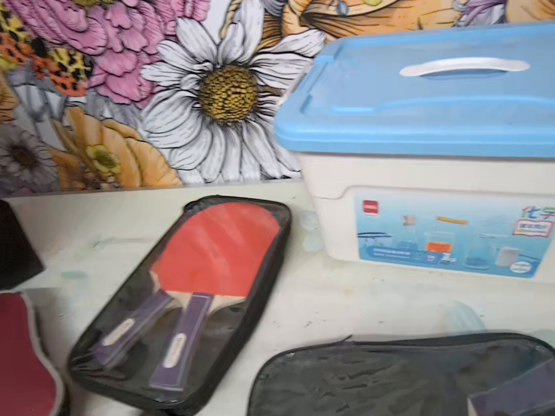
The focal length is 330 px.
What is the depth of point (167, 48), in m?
0.49
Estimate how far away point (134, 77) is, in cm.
52.1
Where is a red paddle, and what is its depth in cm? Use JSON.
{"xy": [222, 243], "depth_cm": 43.3}
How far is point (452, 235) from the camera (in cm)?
33.3
